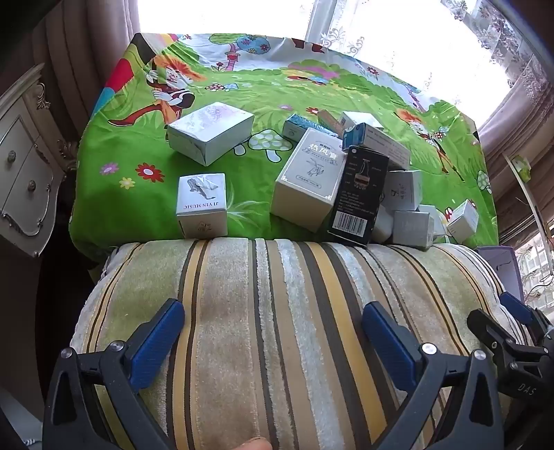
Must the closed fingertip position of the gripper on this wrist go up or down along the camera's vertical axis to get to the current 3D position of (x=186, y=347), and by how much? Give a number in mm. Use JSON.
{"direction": "down", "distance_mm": 18}

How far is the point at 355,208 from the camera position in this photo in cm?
17.1

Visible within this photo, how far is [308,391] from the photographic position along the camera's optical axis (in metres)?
0.076

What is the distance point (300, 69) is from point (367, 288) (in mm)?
582

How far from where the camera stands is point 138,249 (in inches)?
6.22

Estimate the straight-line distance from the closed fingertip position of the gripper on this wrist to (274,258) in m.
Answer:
0.025

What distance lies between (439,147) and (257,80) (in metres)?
0.485

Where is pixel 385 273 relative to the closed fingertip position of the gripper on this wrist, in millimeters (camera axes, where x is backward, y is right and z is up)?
(-2, 78, 11)

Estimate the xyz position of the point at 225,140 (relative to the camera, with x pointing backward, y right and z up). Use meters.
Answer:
(-0.220, -0.054, 0.112)

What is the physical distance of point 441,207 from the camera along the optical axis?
0.909 feet

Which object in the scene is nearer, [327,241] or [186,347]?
[186,347]

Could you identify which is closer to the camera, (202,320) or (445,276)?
(202,320)

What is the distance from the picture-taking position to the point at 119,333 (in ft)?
0.301

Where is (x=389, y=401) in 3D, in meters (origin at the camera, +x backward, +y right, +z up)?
(-0.069, 0.056, -0.078)

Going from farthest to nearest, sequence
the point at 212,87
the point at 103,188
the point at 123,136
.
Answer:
the point at 212,87 → the point at 123,136 → the point at 103,188

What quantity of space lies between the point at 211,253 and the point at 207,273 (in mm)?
21

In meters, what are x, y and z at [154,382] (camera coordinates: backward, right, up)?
(-0.072, -0.056, -0.067)

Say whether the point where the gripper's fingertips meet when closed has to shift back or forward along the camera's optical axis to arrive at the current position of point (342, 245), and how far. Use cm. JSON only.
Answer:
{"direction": "forward", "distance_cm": 3.5}

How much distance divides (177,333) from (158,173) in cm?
18.7

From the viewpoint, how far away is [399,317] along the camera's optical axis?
10.5cm

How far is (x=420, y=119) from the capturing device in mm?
451

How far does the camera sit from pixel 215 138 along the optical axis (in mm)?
202

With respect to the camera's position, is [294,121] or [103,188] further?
[294,121]

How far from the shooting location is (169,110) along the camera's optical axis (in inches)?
10.49

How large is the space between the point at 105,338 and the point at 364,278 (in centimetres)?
16.7

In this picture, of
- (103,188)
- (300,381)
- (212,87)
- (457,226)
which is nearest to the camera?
(300,381)

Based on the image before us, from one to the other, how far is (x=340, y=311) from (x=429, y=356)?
0.057 metres
